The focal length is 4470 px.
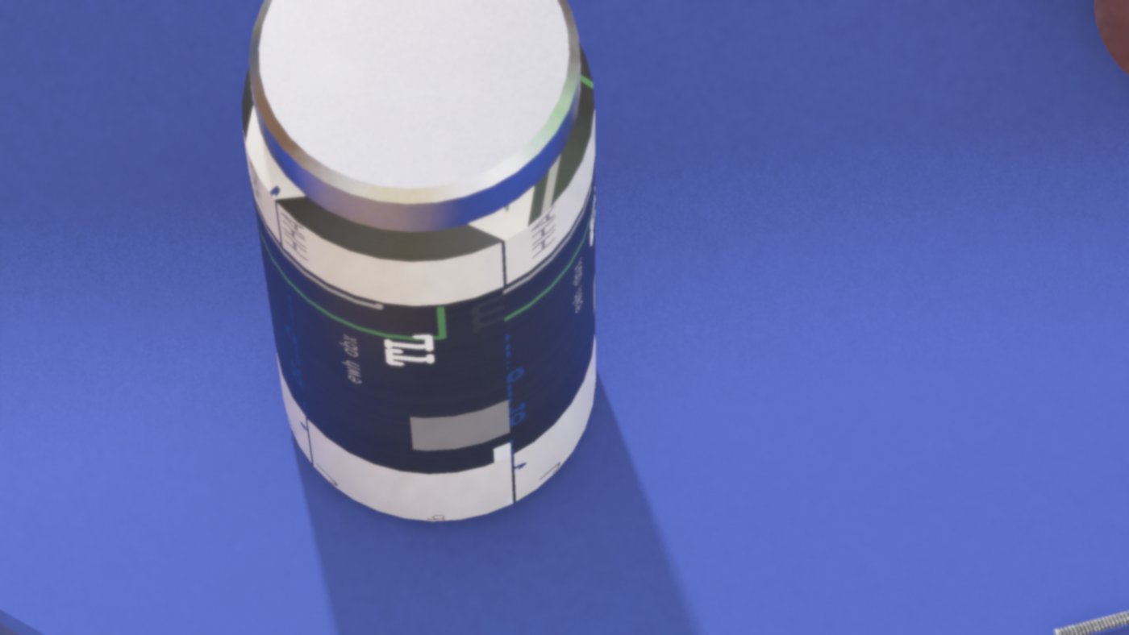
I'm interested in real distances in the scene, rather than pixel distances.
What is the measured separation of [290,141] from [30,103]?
0.181 m

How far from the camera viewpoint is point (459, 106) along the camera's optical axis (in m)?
0.801

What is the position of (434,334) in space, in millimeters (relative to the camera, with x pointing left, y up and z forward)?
(24, -3, 837)

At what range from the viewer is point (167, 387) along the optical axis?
936mm

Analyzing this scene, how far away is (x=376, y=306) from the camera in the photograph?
0.829m

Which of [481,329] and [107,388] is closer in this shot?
[481,329]

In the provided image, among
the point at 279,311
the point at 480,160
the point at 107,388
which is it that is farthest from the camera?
the point at 107,388

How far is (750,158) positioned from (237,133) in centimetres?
11.0

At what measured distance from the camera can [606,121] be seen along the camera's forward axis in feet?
3.159

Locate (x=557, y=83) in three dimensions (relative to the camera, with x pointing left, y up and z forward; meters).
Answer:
(0.001, 0.042, 0.803)

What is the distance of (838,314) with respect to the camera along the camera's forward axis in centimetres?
94.2

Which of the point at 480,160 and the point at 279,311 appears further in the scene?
the point at 279,311

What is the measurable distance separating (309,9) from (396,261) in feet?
0.159

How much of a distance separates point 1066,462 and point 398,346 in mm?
161

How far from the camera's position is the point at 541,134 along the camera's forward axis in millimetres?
799

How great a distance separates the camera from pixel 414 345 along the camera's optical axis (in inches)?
33.11

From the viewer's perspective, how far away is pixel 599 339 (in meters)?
0.940

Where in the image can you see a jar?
(427, 242)
